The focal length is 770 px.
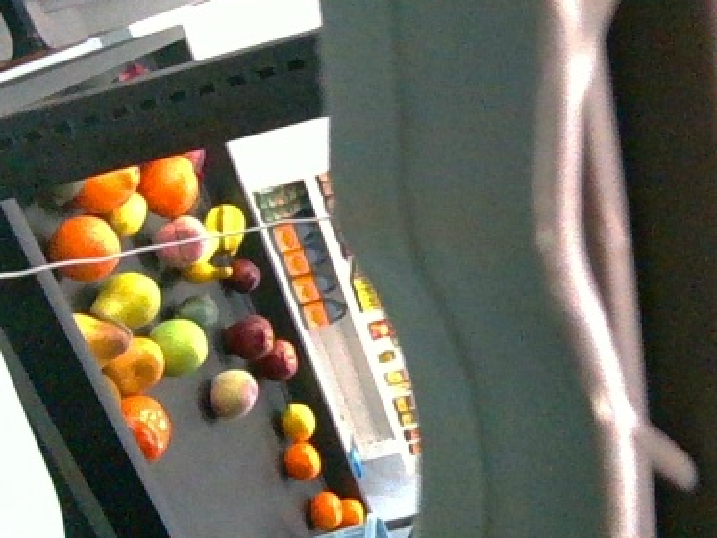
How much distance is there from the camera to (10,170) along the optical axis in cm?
67.1

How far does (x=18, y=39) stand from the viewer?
0.712 m

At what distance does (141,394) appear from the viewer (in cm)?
99.9

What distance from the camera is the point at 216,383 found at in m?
1.300

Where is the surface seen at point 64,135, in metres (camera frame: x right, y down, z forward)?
(-0.236, -0.108, 0.651)

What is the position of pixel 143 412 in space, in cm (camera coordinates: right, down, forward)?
(-25.7, 17.3, 96.6)

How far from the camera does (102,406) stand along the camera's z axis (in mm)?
855

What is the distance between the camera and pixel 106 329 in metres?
0.913

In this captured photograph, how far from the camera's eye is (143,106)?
2.077 feet

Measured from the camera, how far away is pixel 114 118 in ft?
2.099

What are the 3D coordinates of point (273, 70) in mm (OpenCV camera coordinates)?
(-65, -156, 610)

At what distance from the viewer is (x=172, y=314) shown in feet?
4.003
